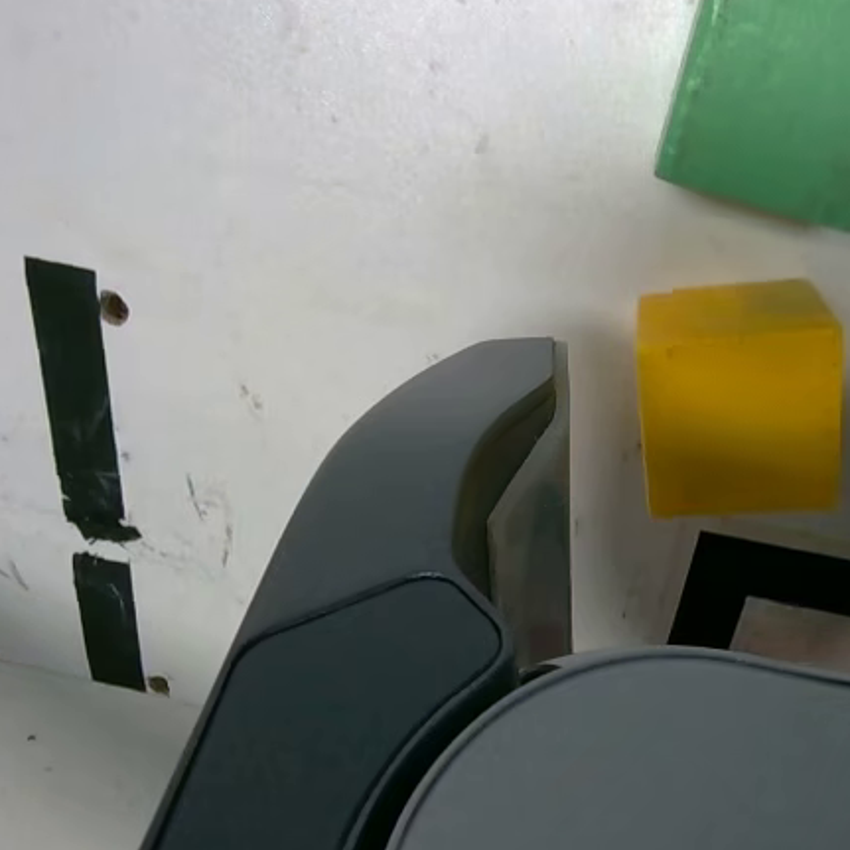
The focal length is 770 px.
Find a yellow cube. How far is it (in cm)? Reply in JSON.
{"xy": [740, 363], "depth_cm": 14.3}
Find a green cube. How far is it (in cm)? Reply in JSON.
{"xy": [807, 68], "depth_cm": 12.8}
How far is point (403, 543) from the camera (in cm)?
8.0
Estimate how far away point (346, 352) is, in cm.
20.1
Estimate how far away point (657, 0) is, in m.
0.16
